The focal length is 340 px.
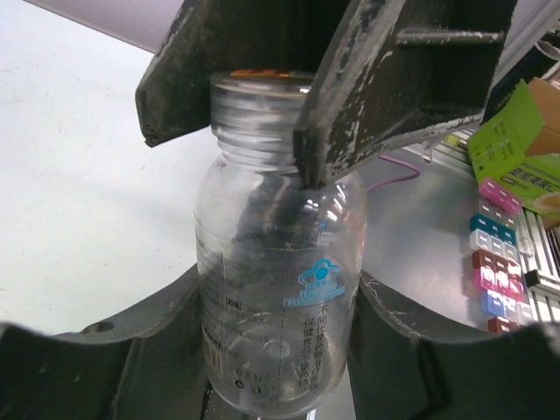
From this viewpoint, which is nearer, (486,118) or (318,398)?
(318,398)

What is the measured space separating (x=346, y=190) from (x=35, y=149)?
21.85 inches

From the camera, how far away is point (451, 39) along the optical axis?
8.8cm

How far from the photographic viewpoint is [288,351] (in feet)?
0.306

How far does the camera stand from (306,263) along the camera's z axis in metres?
0.088

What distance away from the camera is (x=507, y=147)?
2.284 feet

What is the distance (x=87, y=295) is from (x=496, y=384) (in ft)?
1.505

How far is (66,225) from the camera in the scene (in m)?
0.447

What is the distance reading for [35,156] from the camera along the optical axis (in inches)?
19.16

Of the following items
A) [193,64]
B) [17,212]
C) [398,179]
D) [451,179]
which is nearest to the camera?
[193,64]

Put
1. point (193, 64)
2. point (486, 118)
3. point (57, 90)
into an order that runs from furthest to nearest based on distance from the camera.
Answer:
point (486, 118) → point (57, 90) → point (193, 64)

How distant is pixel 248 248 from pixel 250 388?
0.137 ft

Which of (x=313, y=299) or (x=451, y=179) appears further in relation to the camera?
(x=451, y=179)

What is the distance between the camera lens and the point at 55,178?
47.7cm

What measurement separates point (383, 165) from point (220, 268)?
654 mm

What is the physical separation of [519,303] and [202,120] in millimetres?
680

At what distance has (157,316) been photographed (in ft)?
0.267

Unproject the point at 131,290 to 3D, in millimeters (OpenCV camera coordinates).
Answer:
(-190, 98, 427)

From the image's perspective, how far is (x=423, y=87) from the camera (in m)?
0.100

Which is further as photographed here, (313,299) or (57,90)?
(57,90)

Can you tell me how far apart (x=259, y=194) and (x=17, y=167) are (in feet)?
1.740

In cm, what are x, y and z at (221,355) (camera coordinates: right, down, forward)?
(-1.8, 4.1, 9.9)

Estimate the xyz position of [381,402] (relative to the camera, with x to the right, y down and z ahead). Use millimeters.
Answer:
(24, 46, 83)
